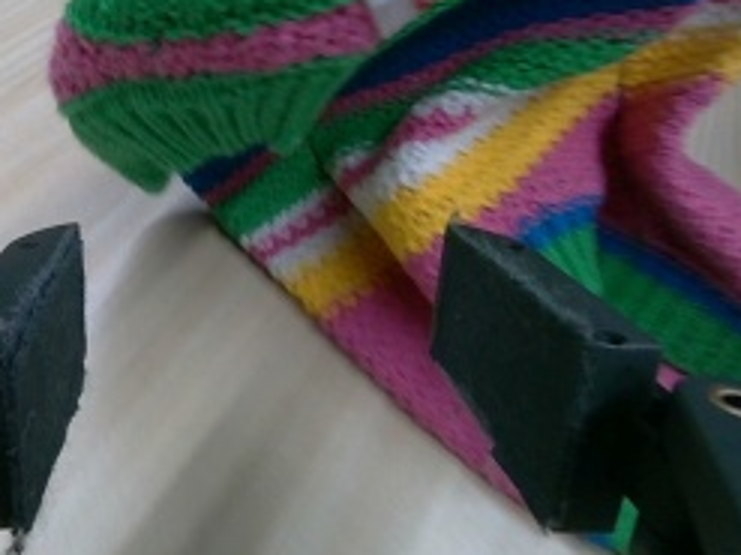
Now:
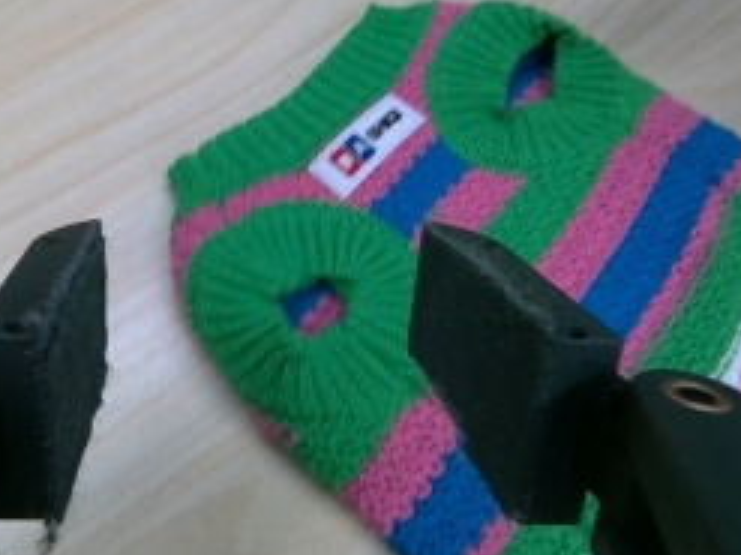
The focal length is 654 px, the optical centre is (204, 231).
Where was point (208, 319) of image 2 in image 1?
moved
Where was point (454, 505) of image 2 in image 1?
hidden
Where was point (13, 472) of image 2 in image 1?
on the gripper
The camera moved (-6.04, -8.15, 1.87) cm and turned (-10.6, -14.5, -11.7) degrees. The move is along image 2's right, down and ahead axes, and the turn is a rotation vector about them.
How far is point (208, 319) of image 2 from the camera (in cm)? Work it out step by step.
Match in image 1: it moved, so can't triangulate
Estimated depth: about 16.9 cm
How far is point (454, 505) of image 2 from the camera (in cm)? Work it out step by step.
Match in image 1: hidden, so can't triangulate
Estimated depth: about 14.6 cm
